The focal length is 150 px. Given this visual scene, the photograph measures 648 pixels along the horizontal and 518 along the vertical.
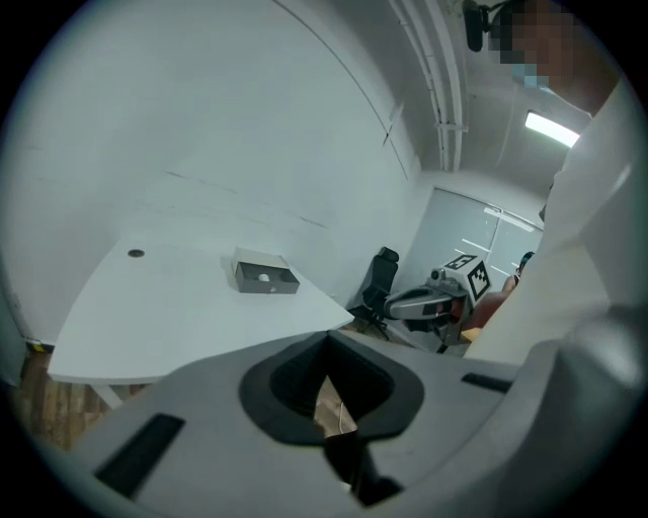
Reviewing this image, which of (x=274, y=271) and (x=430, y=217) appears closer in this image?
(x=274, y=271)

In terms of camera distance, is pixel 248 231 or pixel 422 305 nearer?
pixel 422 305

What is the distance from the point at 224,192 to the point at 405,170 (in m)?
1.878

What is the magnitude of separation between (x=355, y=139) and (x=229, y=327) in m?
1.213

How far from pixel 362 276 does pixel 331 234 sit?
100.0cm

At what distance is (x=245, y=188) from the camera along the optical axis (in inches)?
23.38

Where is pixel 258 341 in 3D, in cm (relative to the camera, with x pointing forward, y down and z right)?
(31.5, 19.3, -15.7)

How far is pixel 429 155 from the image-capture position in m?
1.836

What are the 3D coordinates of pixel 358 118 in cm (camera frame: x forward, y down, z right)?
(80.2, -94.8, 22.3)

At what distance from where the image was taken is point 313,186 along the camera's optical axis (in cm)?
83.8

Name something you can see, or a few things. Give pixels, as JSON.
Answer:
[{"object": "box", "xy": [266, 275]}]

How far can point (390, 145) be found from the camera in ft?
3.767

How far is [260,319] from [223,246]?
17.53 inches

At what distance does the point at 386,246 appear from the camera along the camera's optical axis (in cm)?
205.5

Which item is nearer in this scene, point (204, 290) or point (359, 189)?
point (204, 290)

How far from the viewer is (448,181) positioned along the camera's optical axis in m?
1.714

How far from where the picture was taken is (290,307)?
511 millimetres

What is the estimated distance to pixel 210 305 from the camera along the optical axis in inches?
13.41
